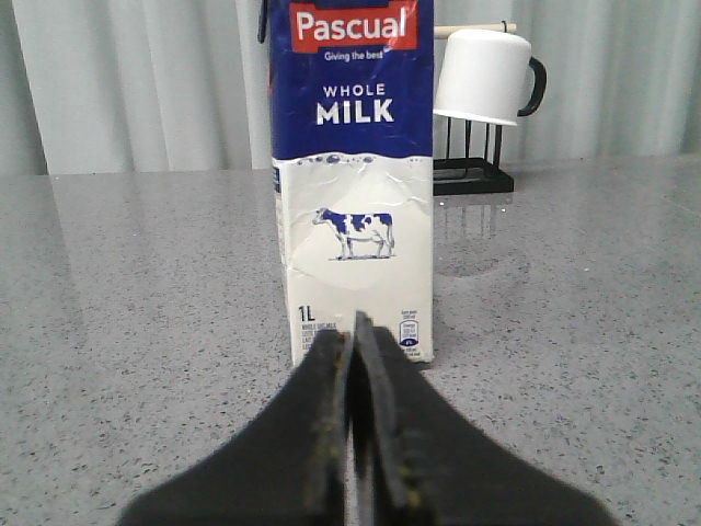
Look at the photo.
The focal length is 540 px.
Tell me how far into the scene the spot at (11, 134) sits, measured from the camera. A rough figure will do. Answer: Maybe 75 cm.
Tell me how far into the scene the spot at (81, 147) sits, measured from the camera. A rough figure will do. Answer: Maybe 75 cm.
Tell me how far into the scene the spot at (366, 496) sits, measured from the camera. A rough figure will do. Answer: Maybe 10 cm.
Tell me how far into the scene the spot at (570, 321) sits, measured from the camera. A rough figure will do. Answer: Maybe 34 cm.
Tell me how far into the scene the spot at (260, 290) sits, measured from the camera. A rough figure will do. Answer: Maybe 39 cm.
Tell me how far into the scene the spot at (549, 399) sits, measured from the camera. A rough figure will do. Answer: Maybe 26 cm.
